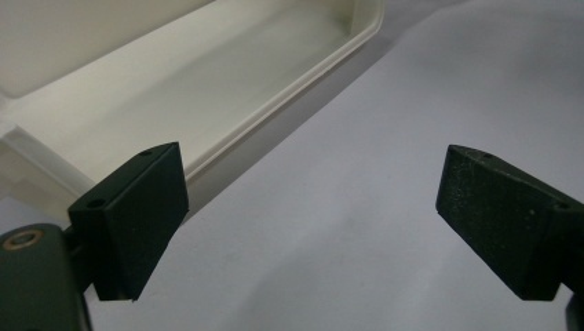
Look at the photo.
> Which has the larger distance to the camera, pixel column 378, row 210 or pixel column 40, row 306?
pixel column 378, row 210
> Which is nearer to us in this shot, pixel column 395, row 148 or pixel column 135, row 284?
pixel column 135, row 284
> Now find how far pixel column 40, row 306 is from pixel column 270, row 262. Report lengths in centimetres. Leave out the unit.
11.1
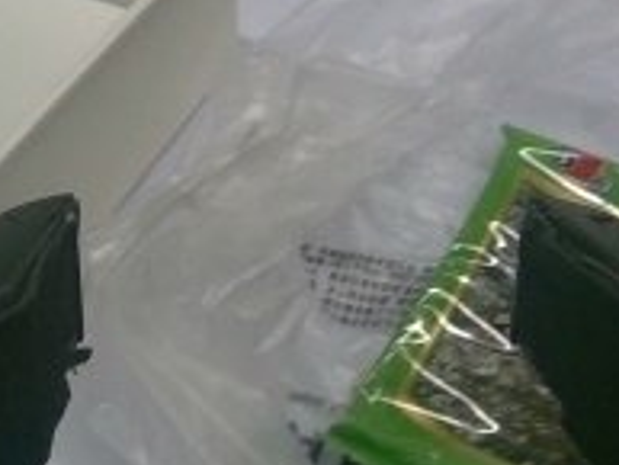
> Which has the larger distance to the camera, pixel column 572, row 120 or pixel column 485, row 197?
pixel column 572, row 120
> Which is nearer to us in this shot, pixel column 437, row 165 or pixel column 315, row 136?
pixel column 315, row 136
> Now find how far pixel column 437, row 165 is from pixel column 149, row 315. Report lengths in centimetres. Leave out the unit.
13.3
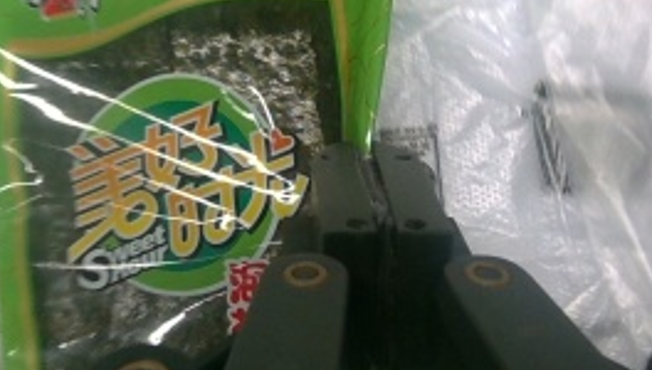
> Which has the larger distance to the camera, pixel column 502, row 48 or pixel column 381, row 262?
pixel column 502, row 48
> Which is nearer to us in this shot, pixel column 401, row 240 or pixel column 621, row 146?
pixel column 401, row 240
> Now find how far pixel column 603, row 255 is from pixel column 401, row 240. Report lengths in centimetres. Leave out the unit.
6.9
